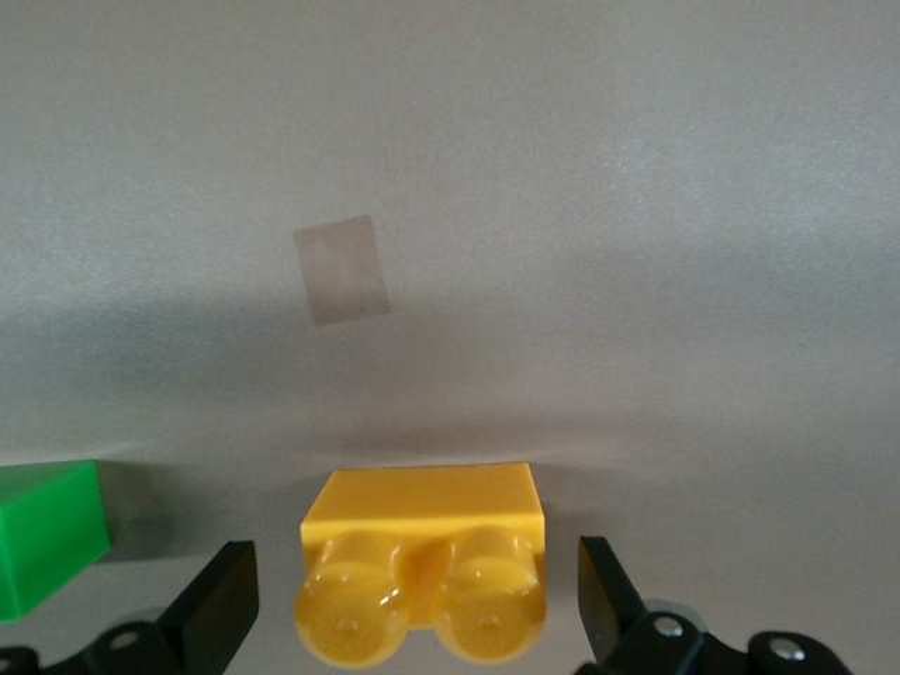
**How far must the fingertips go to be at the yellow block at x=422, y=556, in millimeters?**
29

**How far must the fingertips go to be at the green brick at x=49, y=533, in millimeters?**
104

